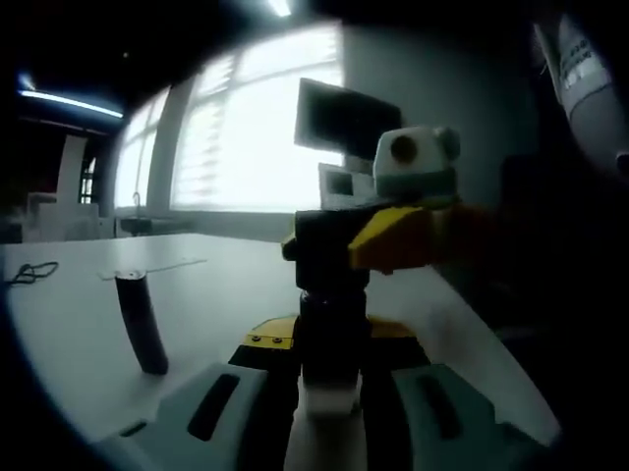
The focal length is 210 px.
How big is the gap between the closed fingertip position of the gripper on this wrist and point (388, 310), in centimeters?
19.9

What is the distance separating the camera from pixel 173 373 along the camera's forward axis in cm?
10.9

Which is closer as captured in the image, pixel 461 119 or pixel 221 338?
pixel 221 338

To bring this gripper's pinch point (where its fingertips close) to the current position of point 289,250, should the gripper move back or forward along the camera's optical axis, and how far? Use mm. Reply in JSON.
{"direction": "back", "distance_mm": 24}

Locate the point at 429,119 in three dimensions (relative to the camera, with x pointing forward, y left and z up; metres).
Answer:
(0.974, -0.639, 0.654)

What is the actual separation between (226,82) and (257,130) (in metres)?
0.830

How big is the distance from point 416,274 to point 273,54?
2009 mm

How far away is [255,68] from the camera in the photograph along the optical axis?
1.391 meters

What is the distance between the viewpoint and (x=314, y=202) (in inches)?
49.78

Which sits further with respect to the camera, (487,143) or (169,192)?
(169,192)

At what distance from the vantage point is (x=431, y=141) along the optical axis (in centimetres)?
15.8

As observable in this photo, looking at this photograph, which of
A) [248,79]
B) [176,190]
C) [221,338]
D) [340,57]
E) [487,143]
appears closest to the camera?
[221,338]

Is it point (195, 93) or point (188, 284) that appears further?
point (195, 93)

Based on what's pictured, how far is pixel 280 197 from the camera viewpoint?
134.4 cm

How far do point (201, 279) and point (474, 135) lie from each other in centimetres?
141.2

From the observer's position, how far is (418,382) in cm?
4.7

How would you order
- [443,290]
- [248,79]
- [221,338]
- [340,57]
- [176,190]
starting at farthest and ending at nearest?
1. [176,190]
2. [248,79]
3. [340,57]
4. [443,290]
5. [221,338]

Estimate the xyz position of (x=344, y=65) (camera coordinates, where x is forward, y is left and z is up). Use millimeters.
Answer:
(1140, -165, 1188)

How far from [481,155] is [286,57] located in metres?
1.651

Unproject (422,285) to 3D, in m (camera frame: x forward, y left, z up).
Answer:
(0.395, -0.214, -0.117)

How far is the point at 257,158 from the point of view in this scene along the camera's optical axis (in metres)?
1.395

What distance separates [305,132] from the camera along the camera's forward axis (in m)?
0.891

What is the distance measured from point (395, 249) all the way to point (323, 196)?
2.866 feet

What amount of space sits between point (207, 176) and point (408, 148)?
5.902 feet

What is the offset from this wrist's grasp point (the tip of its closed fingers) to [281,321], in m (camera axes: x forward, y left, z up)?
(-0.021, 0.019, 0.001)

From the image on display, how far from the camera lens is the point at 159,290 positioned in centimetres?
28.7

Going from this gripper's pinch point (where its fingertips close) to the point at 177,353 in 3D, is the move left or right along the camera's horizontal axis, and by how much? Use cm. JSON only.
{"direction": "left", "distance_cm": 13.7}
